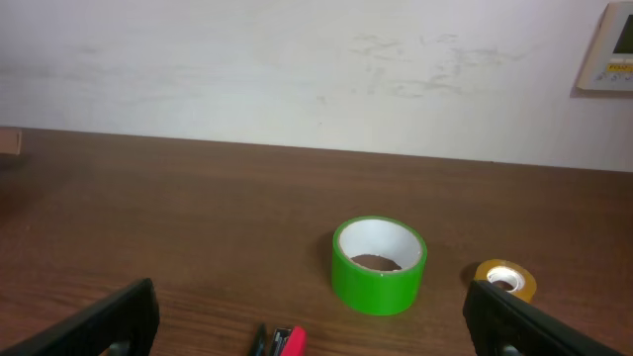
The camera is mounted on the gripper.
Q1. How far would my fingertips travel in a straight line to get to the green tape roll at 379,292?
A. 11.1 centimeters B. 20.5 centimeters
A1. B

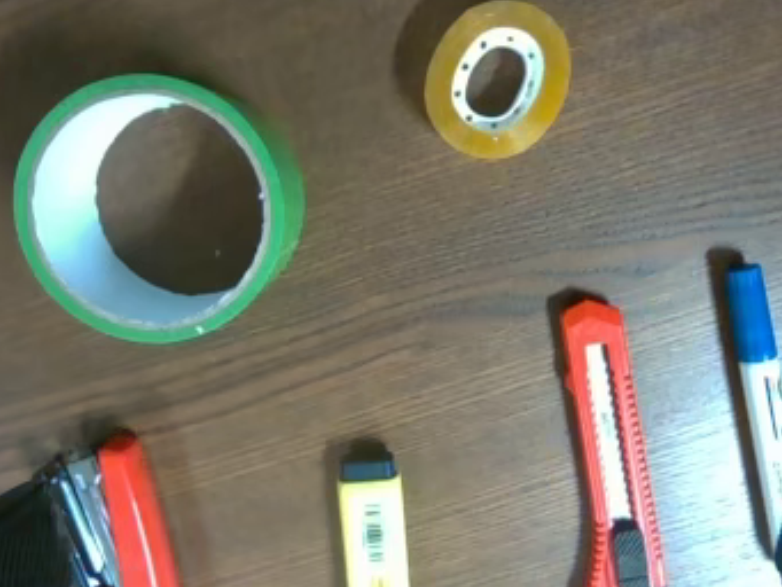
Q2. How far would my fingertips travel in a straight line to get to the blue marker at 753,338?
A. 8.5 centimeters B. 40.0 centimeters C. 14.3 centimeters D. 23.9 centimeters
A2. D

